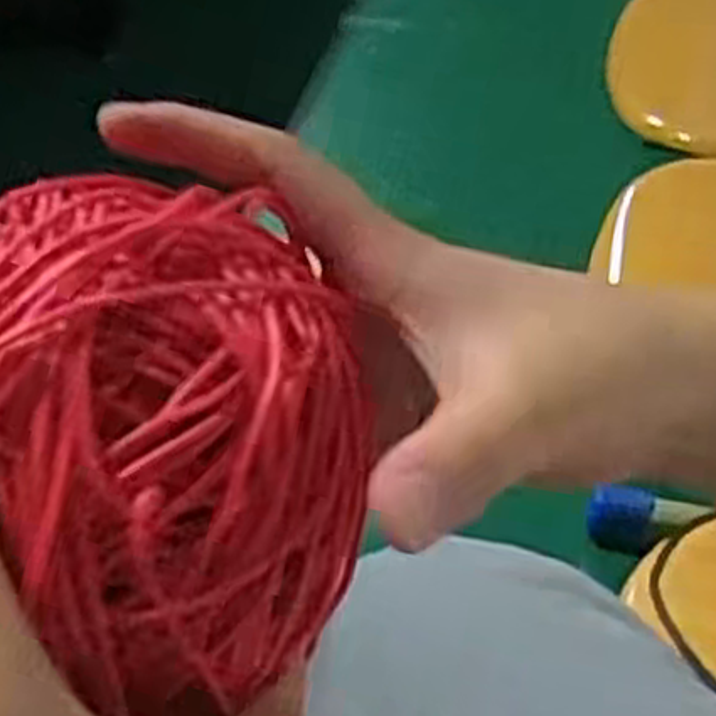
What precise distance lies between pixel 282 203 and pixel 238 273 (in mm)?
36

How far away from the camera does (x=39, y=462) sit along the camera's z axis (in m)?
0.239

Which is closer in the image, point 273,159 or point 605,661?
point 273,159

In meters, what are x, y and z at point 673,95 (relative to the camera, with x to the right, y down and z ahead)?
(0.349, -0.295, 1.414)

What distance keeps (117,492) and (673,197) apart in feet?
2.931

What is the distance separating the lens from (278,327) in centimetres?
26.6

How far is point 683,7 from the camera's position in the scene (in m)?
1.375

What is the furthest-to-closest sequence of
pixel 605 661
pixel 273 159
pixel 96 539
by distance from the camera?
1. pixel 605 661
2. pixel 273 159
3. pixel 96 539

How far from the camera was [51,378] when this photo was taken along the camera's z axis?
0.240m

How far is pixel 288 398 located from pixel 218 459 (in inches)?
0.74

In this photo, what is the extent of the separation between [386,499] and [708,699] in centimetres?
39.0

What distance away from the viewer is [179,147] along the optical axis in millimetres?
292

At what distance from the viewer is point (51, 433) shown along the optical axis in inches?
9.42

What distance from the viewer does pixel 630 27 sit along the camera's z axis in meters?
1.379

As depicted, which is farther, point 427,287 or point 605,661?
point 605,661

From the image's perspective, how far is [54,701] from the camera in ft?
0.744

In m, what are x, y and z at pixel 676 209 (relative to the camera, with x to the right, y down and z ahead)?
(0.260, -0.125, 1.058)

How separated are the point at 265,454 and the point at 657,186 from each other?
0.874 metres

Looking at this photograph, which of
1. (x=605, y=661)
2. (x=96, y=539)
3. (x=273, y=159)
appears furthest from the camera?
(x=605, y=661)

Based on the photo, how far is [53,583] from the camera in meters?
0.240

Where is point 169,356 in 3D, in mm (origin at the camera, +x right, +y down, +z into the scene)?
(-38, -1, 251)

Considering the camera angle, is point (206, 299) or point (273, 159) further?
point (273, 159)

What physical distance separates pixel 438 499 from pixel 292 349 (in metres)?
0.047
